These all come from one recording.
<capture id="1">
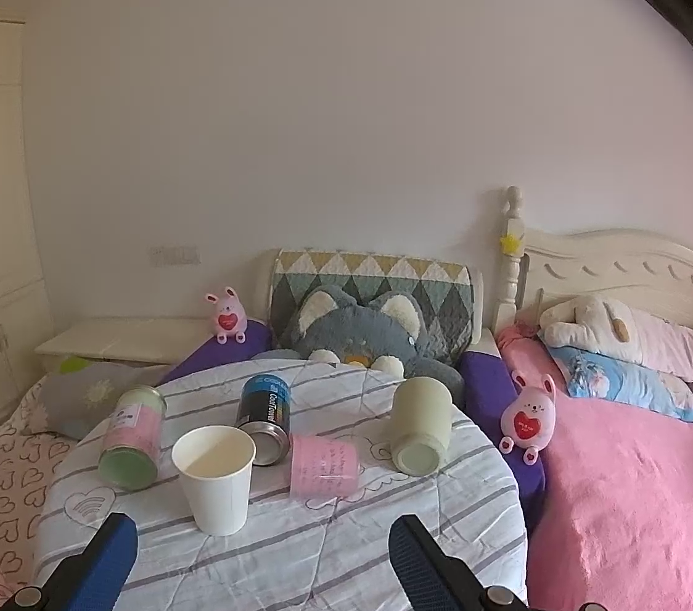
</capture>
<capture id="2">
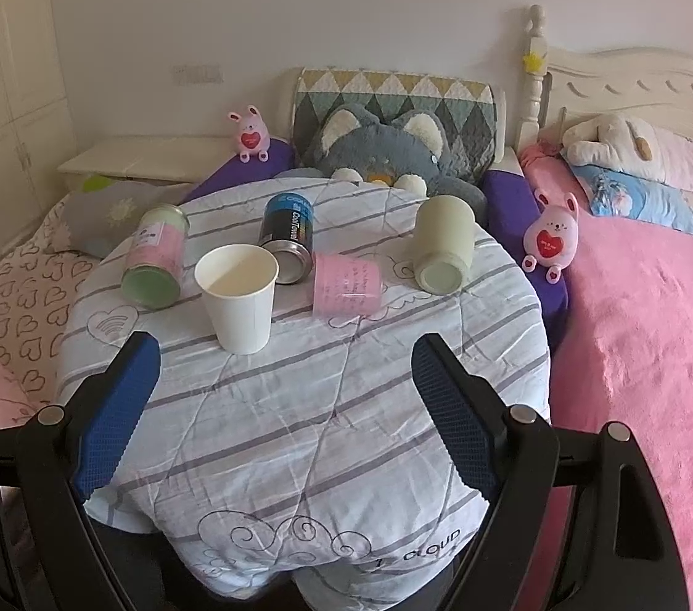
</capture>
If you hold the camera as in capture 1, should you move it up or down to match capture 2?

down

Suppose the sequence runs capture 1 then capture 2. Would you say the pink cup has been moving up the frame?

yes

